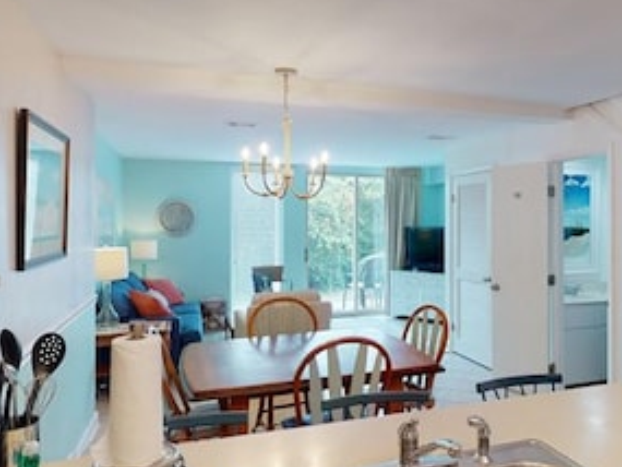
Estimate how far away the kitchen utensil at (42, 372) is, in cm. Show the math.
Opposite edges: (64, 337), (25, 414)
Physical span ≈ 16.7 cm
Apparent span = √((64 − 25)² + (414 − 337)²) = 86 px
Focal length ≈ 560 px
Distance = focal length × physical span / apparent span = 560 × 16.7 / 86 = 108.7 cm
